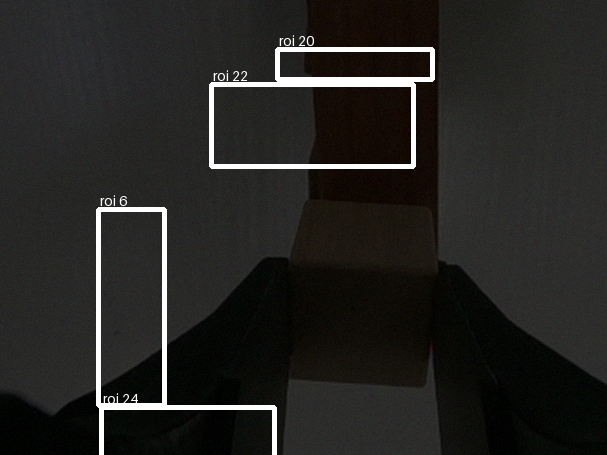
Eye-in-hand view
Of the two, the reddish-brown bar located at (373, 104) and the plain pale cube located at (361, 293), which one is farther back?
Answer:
reddish-brown bar
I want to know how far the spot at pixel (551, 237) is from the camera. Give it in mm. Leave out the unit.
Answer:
249
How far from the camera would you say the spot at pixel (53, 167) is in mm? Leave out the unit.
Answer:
260
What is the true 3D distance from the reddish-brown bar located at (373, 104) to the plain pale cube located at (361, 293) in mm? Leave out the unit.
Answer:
48
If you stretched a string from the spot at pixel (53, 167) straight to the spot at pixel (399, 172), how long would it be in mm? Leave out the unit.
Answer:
148
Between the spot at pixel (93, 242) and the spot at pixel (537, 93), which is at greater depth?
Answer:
spot at pixel (93, 242)
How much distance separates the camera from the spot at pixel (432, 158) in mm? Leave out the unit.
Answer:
165
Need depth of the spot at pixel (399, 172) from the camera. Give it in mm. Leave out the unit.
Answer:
167
